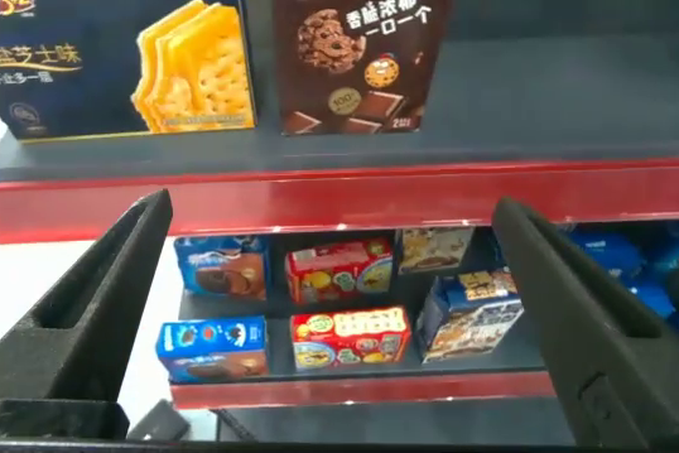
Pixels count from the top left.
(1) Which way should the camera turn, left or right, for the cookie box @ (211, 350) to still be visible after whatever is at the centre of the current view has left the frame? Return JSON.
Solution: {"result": "left"}
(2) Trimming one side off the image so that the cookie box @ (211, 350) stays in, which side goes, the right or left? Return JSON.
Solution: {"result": "right"}
